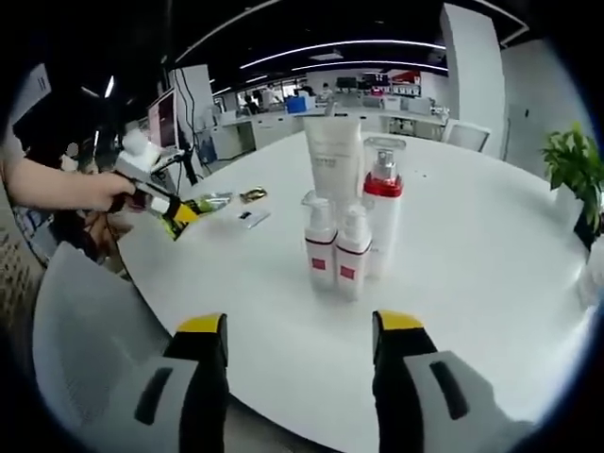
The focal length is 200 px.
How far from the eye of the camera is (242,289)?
256mm

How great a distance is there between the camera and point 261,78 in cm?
418.1

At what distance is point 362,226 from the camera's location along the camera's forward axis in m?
0.164

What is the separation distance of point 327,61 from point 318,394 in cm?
569.4

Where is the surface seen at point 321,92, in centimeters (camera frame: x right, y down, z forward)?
(55.2, -340.0, 422.0)

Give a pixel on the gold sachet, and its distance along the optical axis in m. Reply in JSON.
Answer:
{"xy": [252, 195], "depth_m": 0.483}

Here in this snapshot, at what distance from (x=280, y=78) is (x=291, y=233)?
5556mm

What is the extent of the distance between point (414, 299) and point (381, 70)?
5.386m

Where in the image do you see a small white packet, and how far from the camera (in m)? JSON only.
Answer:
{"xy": [250, 217], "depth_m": 0.401}

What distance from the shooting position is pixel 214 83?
12.931 ft

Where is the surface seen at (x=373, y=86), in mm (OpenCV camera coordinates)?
(1770, -3374, 3672)

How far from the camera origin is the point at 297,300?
0.233m

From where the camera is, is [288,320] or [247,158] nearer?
[288,320]

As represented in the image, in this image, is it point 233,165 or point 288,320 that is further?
point 233,165

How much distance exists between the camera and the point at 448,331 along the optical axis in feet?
0.505

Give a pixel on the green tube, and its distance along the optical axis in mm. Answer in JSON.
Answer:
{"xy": [204, 203], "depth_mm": 334}

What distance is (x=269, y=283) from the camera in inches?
10.23

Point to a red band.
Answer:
(383, 186)

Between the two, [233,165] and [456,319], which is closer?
[456,319]

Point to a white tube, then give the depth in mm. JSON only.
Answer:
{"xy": [333, 156], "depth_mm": 187}

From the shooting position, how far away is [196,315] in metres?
0.223

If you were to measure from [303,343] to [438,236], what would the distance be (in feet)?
0.892
